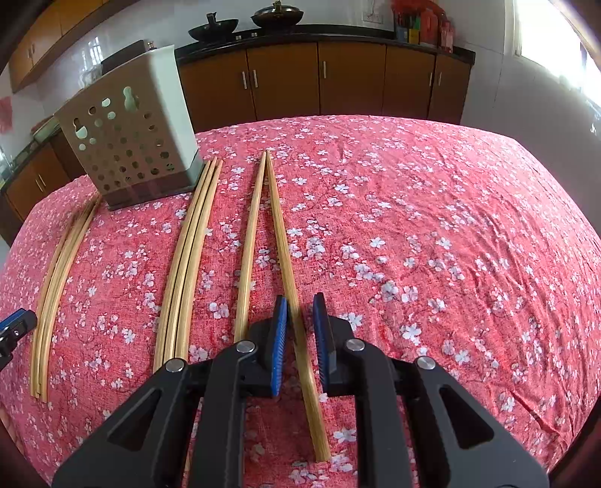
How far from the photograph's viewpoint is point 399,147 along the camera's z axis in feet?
0.82

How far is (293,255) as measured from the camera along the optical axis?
0.503 feet

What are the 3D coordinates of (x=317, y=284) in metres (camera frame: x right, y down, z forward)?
(0.011, 0.025, 0.139)

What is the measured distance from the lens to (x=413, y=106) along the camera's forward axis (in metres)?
1.23

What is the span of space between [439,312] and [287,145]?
22.7 centimetres

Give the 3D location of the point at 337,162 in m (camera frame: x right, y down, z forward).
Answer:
(0.039, -0.084, 0.226)

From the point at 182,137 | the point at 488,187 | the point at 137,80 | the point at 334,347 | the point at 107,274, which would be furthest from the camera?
the point at 488,187

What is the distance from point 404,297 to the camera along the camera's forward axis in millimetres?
128

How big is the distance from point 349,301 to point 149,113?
208mm

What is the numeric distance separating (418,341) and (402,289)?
1.36 inches

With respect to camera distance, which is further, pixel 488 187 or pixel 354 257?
pixel 488 187

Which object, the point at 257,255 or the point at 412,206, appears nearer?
the point at 257,255

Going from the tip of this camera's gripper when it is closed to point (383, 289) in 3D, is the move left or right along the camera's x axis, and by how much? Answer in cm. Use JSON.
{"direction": "right", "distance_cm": 5.0}

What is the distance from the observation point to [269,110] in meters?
1.17

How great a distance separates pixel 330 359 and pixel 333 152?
218 millimetres

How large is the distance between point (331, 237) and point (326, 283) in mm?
37

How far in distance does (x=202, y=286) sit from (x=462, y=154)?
0.35 metres

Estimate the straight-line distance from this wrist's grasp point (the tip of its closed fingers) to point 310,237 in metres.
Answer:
0.05

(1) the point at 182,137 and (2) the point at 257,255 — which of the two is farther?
(1) the point at 182,137

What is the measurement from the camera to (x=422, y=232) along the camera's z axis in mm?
159

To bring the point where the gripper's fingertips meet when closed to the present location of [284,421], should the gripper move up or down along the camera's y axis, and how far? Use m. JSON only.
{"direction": "down", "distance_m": 0.051}

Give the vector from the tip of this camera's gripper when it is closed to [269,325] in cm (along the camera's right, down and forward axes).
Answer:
(-1.4, -0.1, -3.3)

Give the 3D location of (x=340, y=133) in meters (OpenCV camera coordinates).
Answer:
(0.052, -0.141, 0.270)

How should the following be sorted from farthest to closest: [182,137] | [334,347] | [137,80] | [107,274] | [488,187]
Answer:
[488,187] > [182,137] > [107,274] > [137,80] > [334,347]

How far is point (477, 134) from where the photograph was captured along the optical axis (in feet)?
1.01

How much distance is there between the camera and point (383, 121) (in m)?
0.30

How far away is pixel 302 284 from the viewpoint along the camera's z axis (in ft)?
0.46
